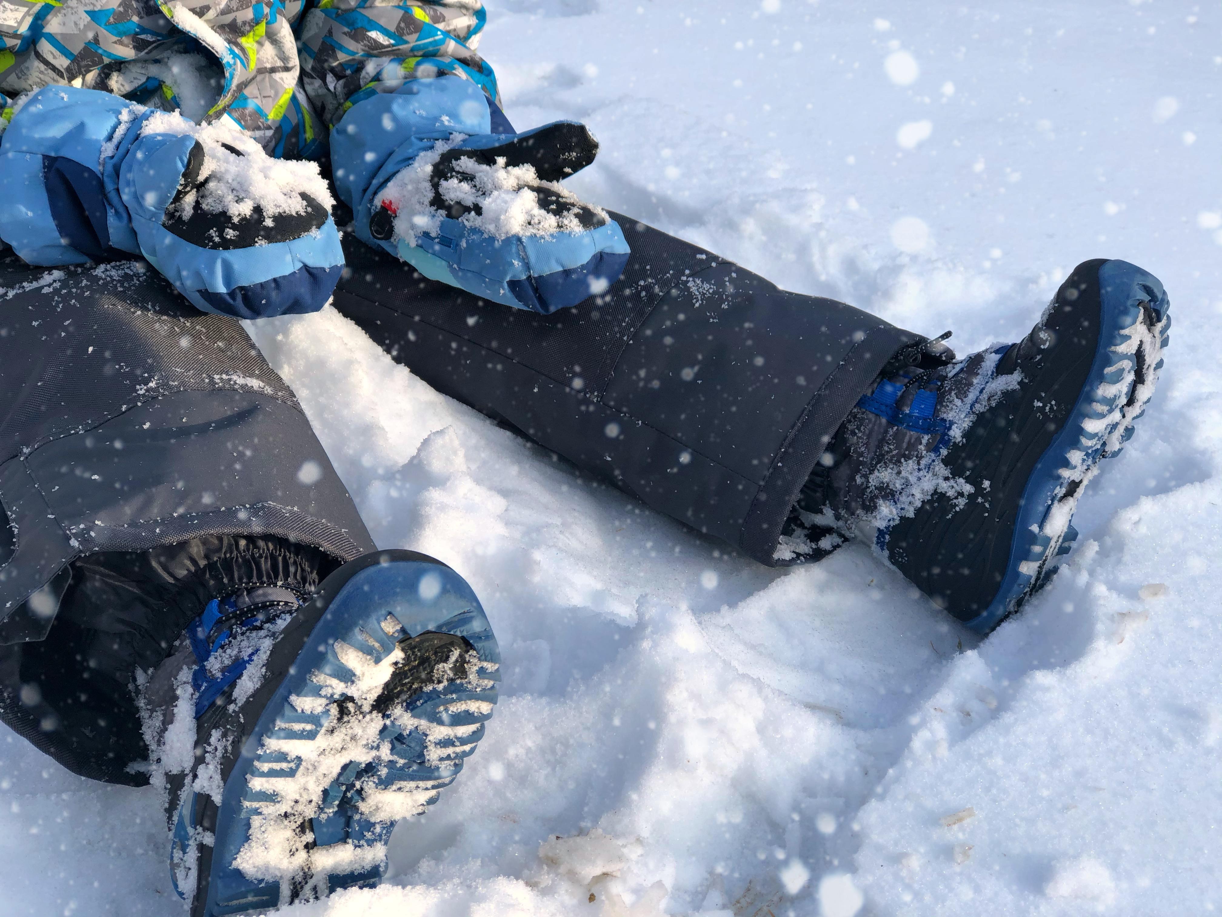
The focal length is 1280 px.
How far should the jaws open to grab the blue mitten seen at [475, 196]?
9.6 centimetres

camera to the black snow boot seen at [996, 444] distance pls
67.2 centimetres

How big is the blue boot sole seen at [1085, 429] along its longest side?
19.8 centimetres

